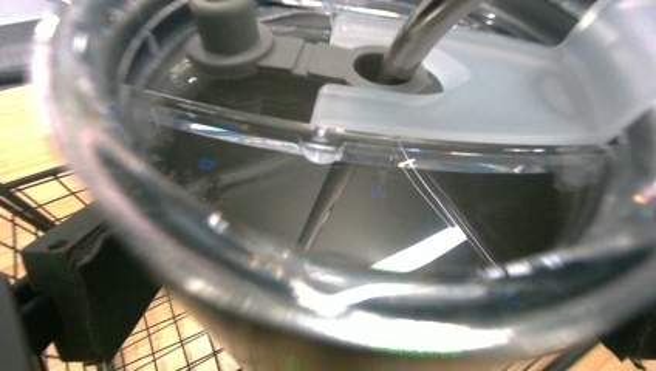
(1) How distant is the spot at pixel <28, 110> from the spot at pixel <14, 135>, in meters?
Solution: 0.026 m or so.
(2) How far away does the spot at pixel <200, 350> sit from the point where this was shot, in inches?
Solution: I'd estimate 6.7 in.
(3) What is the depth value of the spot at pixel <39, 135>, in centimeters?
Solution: Maybe 24.5 cm.
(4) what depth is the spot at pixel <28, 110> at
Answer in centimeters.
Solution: Roughly 25.9 cm from the viewpoint.
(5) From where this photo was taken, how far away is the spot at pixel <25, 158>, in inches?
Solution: Somewhere near 9.1 in.
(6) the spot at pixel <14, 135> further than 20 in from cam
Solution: No
